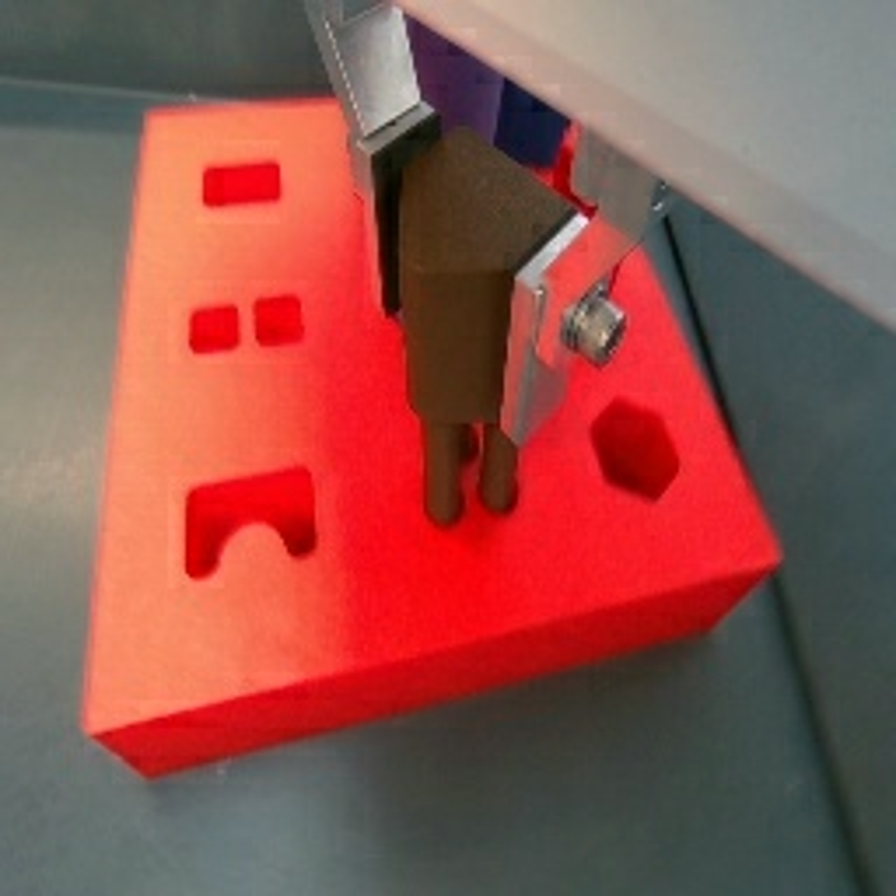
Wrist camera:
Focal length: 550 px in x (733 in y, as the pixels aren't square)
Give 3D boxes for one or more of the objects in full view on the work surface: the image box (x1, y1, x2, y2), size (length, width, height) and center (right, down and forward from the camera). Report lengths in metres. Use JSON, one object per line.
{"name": "red shape sorter board", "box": [84, 102, 777, 777], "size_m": [0.230, 0.226, 0.050], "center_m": [-0.019, -0.032, 0.250]}

